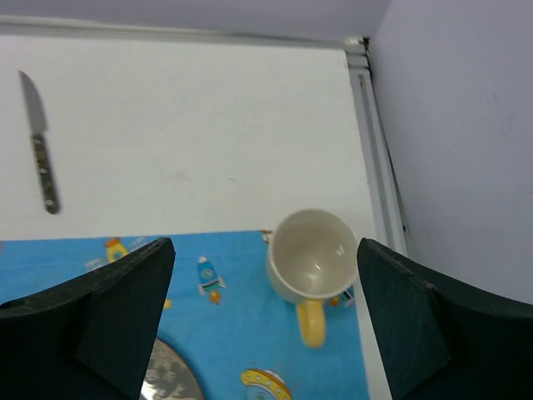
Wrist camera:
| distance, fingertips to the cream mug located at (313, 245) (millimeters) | 211 |
